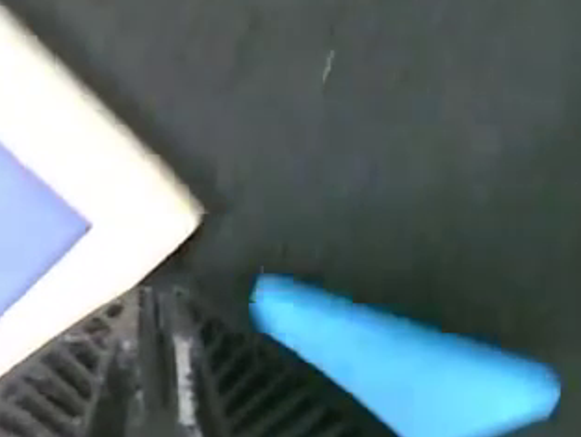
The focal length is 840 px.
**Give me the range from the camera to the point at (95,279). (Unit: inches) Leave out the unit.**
4.9

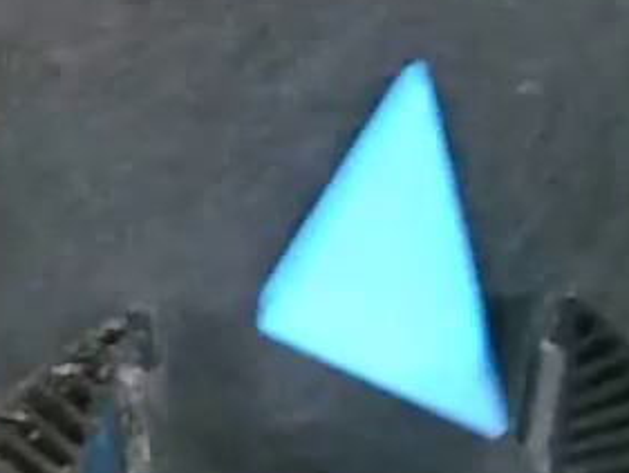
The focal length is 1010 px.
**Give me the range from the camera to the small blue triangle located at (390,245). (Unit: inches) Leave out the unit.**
4.7

